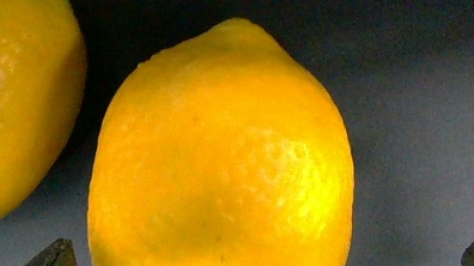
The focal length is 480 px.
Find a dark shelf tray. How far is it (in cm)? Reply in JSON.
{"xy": [467, 98], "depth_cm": 14.2}
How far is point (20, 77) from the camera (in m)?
0.11
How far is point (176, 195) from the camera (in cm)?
9.3
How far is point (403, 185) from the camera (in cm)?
14.7
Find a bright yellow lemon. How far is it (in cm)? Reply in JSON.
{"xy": [220, 206], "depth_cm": 9.1}
